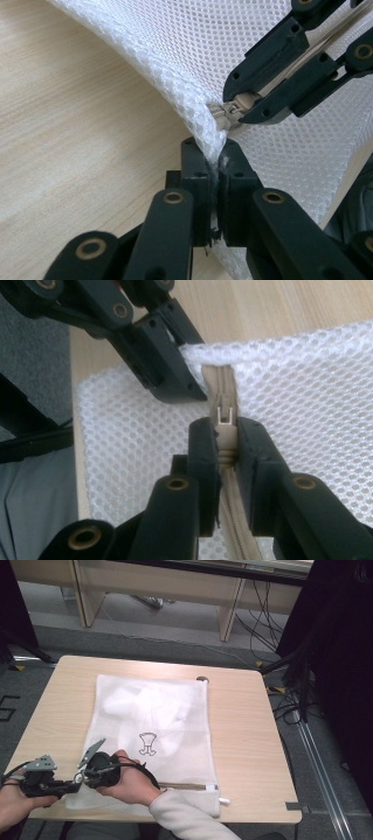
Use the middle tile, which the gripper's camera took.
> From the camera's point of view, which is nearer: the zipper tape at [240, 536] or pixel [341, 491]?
zipper tape at [240, 536]
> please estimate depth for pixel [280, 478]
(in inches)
2.7
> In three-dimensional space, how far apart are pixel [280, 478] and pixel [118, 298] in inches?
3.0
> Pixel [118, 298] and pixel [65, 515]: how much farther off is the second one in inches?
4.2
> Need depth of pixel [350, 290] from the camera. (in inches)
6.1
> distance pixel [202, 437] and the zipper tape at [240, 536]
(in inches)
1.5
